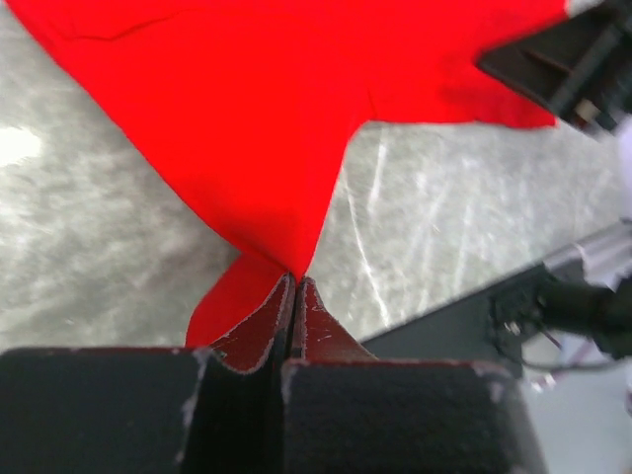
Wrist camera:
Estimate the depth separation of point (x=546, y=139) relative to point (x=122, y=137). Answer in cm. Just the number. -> 24.4
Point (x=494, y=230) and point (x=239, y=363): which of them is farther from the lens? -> point (x=494, y=230)
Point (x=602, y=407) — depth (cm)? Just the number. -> 58.0
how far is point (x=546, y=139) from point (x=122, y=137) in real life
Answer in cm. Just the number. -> 46.6
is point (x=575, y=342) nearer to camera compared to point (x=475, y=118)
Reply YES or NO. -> NO
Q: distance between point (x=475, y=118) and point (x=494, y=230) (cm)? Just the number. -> 12.1
